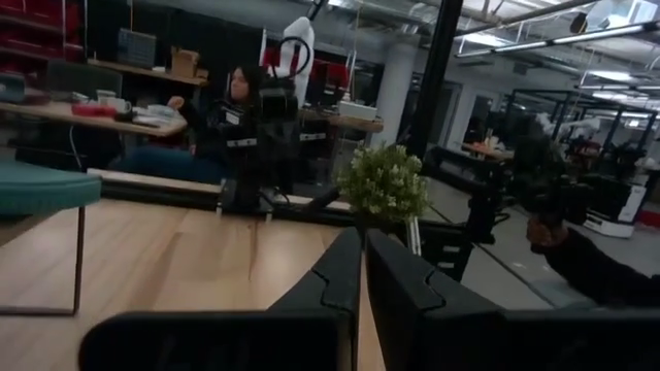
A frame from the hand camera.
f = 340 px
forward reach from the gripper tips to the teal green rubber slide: 14 cm
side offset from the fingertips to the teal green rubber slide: left: 23 cm
